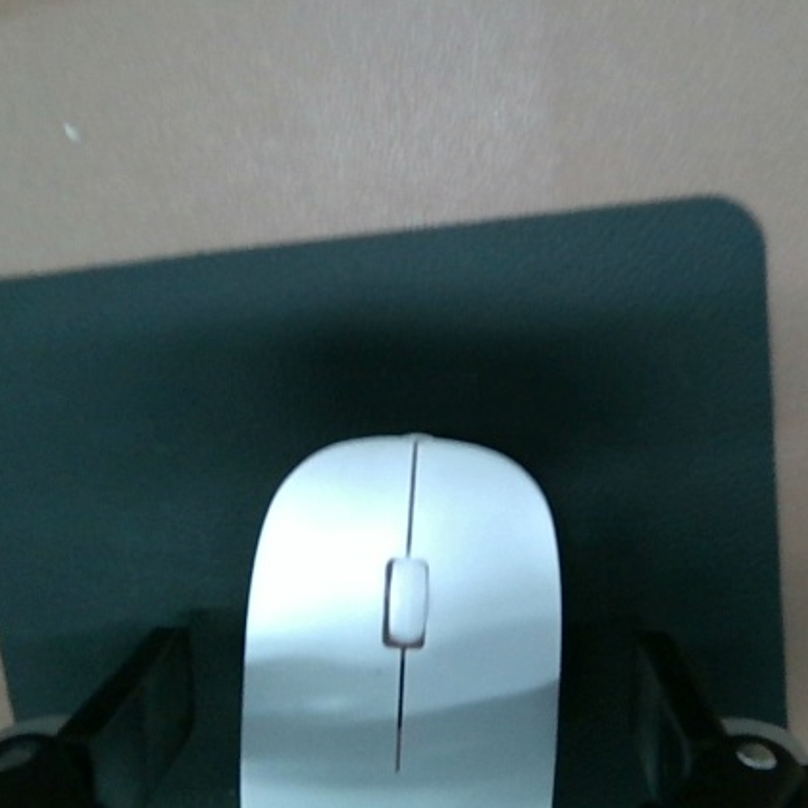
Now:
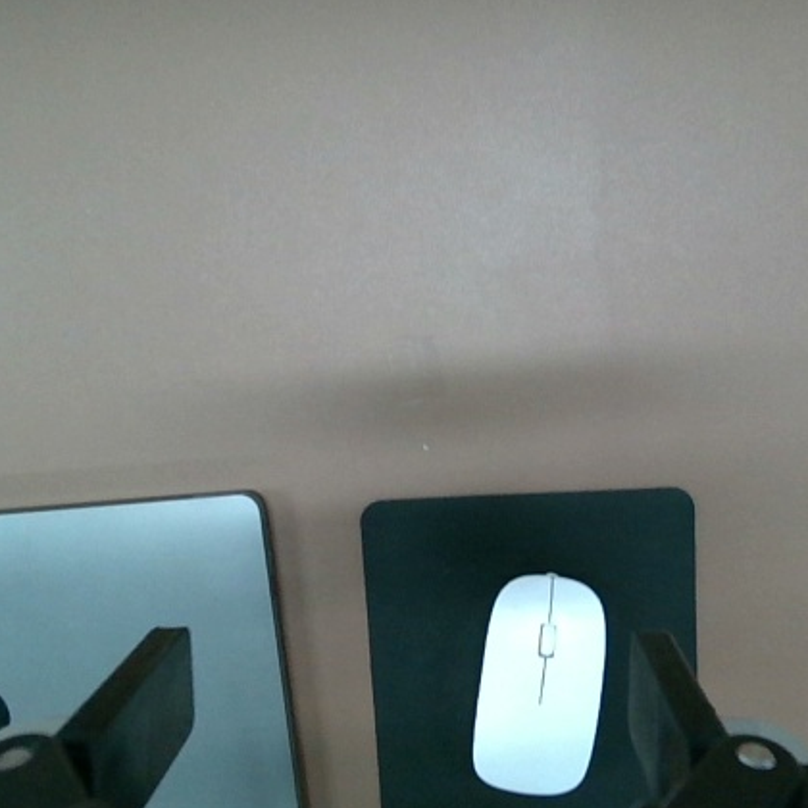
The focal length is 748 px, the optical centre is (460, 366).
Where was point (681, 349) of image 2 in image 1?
out of view
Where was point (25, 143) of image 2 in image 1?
out of view
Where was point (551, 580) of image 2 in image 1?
[413, 448]
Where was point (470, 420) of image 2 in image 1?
[184, 51]
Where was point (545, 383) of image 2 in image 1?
out of view
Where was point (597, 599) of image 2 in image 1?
[531, 484]
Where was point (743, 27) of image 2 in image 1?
out of view
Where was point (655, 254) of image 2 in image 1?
out of view
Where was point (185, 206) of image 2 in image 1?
out of view
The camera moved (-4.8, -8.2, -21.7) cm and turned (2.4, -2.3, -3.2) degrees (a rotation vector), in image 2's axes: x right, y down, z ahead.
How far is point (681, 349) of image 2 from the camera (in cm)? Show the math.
Same point in image 1: out of view, so can't triangulate
Depth ≈ 35.5 cm
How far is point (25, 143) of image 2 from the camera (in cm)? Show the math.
Same point in image 1: out of view, so can't triangulate
Depth ≈ 35.4 cm
